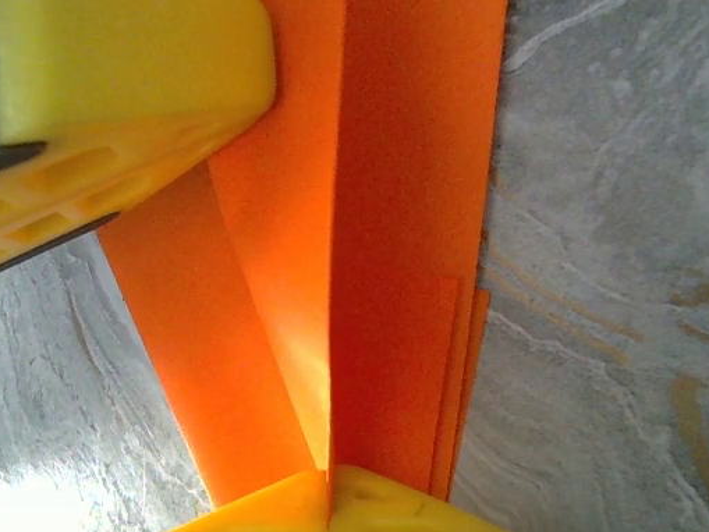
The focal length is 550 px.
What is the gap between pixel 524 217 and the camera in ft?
0.268

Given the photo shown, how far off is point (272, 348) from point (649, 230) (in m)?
0.063

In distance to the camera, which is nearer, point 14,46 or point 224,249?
point 14,46

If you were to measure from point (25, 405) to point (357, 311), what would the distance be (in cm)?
11.9

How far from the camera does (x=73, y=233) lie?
90mm

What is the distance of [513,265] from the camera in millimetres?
82

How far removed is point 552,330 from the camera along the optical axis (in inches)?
3.10

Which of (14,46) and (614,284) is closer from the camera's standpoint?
(14,46)

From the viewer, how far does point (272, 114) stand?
0.084m

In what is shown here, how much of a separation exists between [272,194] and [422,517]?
2.06 inches

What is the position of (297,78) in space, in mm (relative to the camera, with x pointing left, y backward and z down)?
(9, -82, -28)

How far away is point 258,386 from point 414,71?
0.062 m

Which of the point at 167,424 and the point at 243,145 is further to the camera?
the point at 167,424

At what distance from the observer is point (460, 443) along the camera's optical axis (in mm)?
84

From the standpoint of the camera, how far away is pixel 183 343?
11.3 centimetres

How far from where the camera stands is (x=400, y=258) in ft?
0.272

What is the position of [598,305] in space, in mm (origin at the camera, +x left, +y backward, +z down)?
(-33, -76, 5)
